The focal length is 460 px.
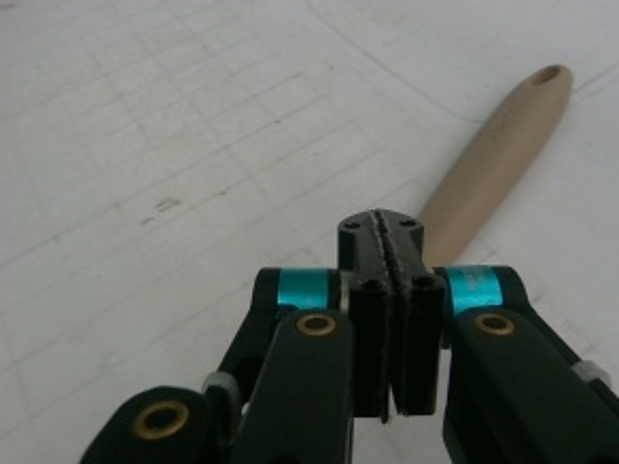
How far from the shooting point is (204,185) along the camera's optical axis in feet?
0.579

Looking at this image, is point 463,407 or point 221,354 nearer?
point 463,407

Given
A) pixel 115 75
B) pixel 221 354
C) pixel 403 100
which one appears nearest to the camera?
pixel 221 354

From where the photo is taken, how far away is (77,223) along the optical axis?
0.172 m

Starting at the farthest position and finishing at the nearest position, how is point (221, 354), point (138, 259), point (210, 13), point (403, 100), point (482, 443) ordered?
point (210, 13) → point (403, 100) → point (138, 259) → point (221, 354) → point (482, 443)

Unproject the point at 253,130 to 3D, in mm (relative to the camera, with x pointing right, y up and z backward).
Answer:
(-23, 42, -191)

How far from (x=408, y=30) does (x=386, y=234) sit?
6.66 inches

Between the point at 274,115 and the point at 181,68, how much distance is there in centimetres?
5.8

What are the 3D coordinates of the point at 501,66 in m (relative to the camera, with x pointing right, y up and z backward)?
(0.084, 0.073, -0.198)

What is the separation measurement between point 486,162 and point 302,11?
134 millimetres

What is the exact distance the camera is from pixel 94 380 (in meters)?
0.138

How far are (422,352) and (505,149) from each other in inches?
4.51

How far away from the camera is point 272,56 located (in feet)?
0.712

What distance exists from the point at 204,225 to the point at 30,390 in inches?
2.84

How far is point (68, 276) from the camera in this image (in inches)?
6.28

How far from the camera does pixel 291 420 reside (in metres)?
0.049

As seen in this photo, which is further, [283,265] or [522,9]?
[522,9]

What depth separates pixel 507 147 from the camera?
161 mm

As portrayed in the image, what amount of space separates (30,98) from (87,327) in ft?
0.420

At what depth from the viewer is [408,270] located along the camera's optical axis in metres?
0.073

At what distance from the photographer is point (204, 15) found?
0.242 metres

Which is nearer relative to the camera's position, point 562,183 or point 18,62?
point 562,183

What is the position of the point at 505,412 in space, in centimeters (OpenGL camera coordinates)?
(2.2, -2.0, -5.0)
